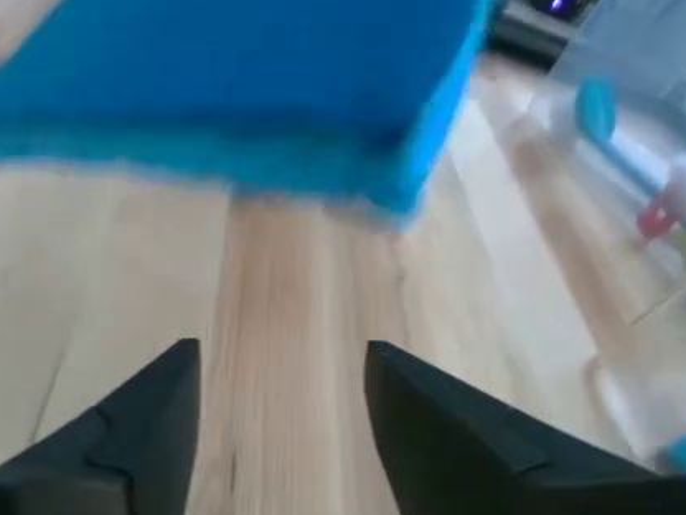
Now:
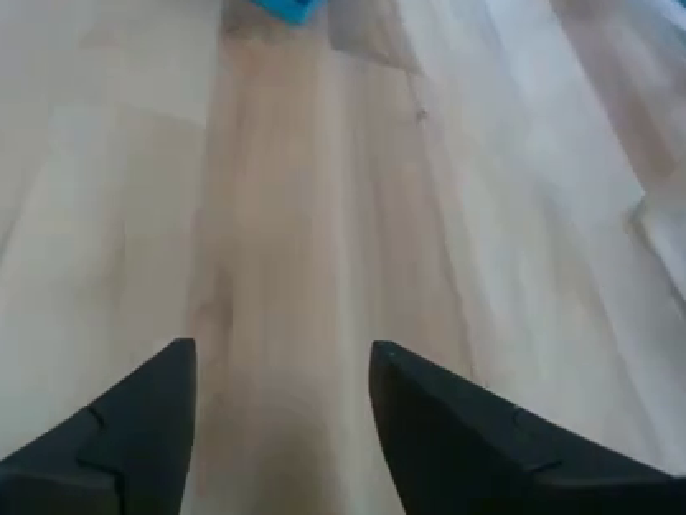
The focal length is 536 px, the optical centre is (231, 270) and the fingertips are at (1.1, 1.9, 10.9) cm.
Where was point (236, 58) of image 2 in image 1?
[240, 220]
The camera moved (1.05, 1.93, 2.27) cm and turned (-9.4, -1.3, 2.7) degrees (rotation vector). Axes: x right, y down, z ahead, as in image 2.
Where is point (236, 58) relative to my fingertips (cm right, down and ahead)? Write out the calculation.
Match in image 1: (240, 220)
Lens distortion: small
With the camera's turn undone = (240, 220) rotated by (9.4, 1.3, -2.7) degrees = (248, 128)
Shift in y = 128 − 58 = 70 px
Pixels from centre = 128 − 270 = -142 px
Depth = (focal length × move down − pixels from centre × move ahead) ÷ shift = (536 × 1.93 − (-142) × 2.27) ÷ 70 = (1034.48 − (-322.34)) ÷ 70 = 1356.82 ÷ 70 = 19.4 cm
Right of the camera = (x − centre x) × depth ÷ focal length = (236 − 231) × 19.4 ÷ 536 = 0.2 cm
Down from the camera = (y − centre y) × depth ÷ focal length = (58 − 270) × 19.4 ÷ 536 = -7.7 cm
From the fingertips = (right, down, depth) − fingertips = (0.2, -7.7, 19.4) − (1.1, 1.9, 10.9) = (-0.9, -9.6, 8.5) cm
Between the fingers? no
